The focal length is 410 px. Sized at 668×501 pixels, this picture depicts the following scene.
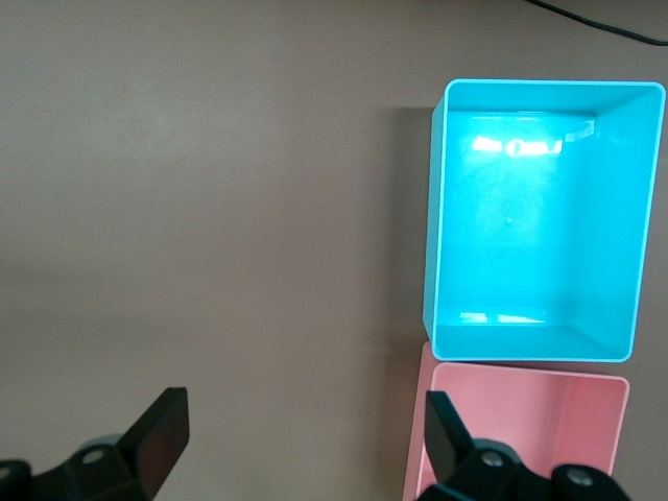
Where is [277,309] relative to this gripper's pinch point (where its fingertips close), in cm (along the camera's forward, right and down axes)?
(37.7, -6.9, 1.7)

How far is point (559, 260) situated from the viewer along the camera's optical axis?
1.793 ft

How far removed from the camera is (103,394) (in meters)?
0.559

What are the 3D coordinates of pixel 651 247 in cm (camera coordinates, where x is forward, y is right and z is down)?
(54.6, 43.0, -0.6)

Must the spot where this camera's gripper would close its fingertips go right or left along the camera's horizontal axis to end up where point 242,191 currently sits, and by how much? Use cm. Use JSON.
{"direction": "left", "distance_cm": 10.8}

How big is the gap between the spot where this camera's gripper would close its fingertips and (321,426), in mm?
451

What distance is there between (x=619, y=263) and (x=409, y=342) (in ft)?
0.892

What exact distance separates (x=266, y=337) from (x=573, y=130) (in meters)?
0.489

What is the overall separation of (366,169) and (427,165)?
0.079m

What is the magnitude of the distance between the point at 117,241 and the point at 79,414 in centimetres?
25.8

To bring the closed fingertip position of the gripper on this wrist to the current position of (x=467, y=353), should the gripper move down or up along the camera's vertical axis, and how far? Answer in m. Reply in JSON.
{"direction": "down", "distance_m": 0.060}

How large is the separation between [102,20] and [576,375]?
72.5 centimetres

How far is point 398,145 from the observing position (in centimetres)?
51.2

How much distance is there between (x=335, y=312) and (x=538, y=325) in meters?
0.281

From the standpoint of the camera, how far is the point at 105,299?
537 mm

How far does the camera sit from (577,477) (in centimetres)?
9.5

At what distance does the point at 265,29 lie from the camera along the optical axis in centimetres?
48.5

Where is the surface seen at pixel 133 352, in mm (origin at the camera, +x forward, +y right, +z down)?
(549, -278, 137)

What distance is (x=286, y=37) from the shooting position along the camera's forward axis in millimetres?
487

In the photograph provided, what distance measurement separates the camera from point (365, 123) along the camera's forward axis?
50.5 centimetres

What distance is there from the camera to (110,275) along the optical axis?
1.743 feet

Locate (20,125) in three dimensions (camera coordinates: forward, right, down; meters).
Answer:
(0.499, -0.395, -0.158)

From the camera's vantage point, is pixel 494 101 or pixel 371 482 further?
pixel 371 482
